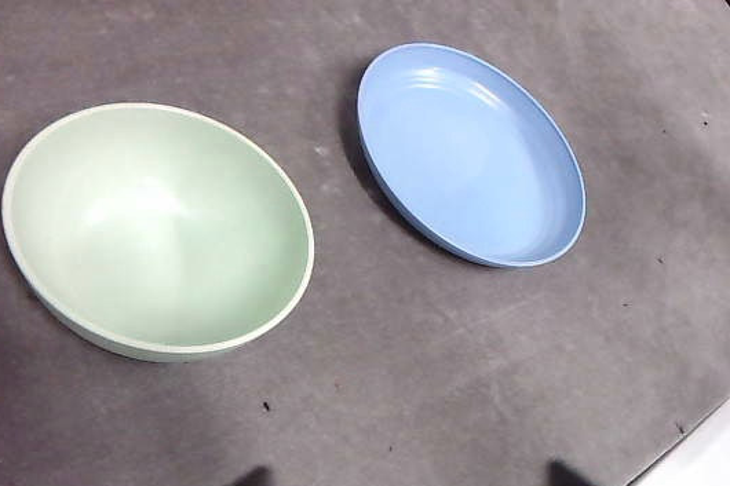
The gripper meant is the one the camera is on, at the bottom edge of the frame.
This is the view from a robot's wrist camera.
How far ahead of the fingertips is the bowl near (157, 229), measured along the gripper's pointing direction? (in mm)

230 mm

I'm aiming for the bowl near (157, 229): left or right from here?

Left

